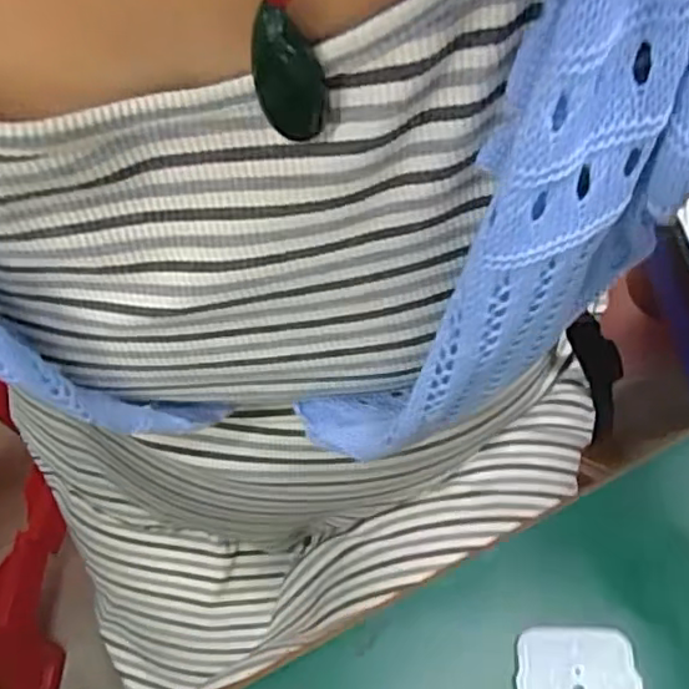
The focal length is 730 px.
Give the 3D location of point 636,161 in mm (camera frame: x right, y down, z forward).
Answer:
(70, -43, 180)

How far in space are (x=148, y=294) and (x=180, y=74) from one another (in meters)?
0.068

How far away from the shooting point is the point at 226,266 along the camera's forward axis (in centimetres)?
21.7

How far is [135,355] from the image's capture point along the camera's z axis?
252 millimetres

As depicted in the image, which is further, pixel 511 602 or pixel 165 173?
pixel 511 602

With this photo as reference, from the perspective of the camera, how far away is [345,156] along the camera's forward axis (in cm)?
19.3

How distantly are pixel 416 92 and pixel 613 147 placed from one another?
48mm

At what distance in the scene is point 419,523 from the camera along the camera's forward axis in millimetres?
389

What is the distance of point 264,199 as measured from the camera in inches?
8.02

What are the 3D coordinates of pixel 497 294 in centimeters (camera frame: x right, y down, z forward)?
(4.1, -1.3, 19.8)

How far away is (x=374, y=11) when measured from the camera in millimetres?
167

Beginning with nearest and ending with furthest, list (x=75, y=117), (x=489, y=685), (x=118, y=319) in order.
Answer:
(x=75, y=117) < (x=118, y=319) < (x=489, y=685)

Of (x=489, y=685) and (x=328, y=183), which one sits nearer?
(x=328, y=183)

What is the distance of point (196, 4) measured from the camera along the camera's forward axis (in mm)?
172

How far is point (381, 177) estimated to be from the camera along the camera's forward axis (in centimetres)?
19.8

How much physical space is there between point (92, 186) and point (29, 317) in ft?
0.211

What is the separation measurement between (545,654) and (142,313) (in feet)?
0.628

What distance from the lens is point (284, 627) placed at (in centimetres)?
43.5

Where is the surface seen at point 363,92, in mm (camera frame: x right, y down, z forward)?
(5, -58, 181)

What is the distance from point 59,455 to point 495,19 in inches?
14.15

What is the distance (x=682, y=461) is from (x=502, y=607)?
0.366 feet

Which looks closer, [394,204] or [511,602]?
[394,204]

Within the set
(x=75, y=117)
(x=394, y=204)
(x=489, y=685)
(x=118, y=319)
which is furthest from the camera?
(x=489, y=685)
